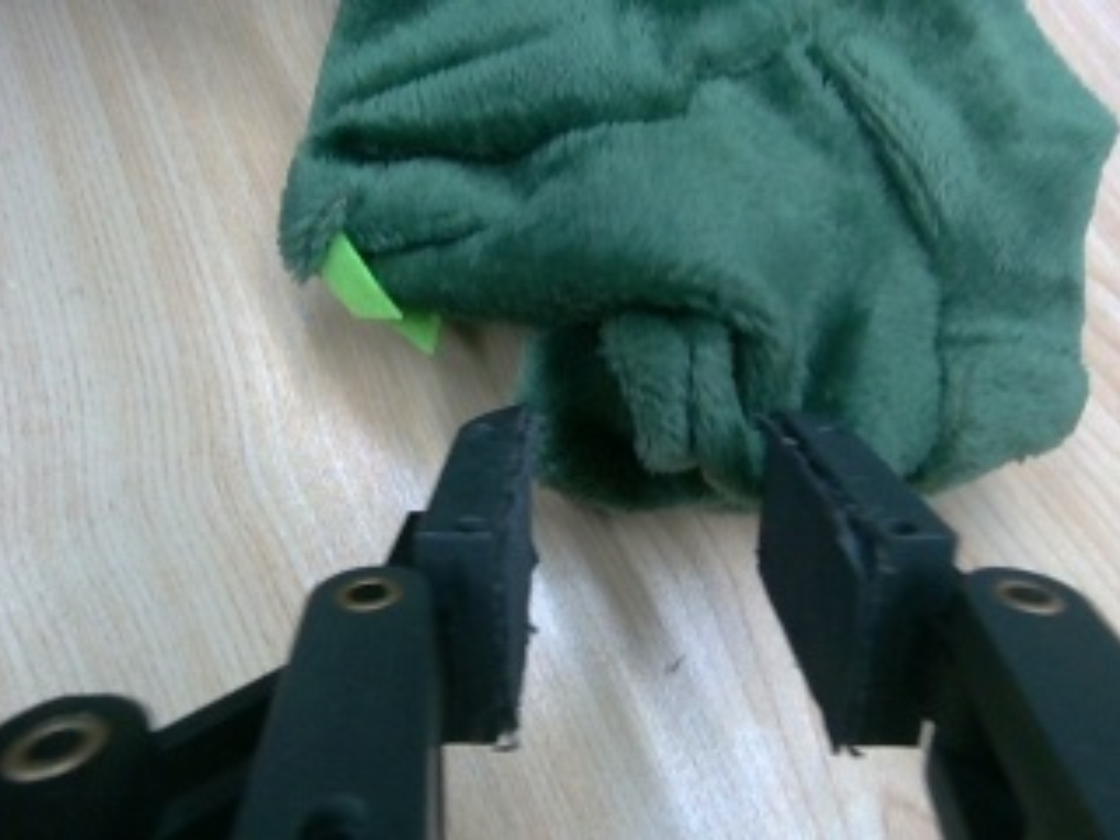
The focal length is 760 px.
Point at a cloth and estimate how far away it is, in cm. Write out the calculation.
Position in the image: (757, 190)
Edge pixels: (285, 253), (1079, 253)
Span in the image = 1079 - 285 = 794 px
Physical span ≈ 14.6 cm
Depth = focal length × physical span / span in the image = 760 × 14.6 / 794 = 14.0 cm
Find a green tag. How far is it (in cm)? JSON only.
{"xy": [355, 288], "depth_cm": 13.5}
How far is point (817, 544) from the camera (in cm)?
8.2
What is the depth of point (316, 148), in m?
0.135
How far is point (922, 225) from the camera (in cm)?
13.8
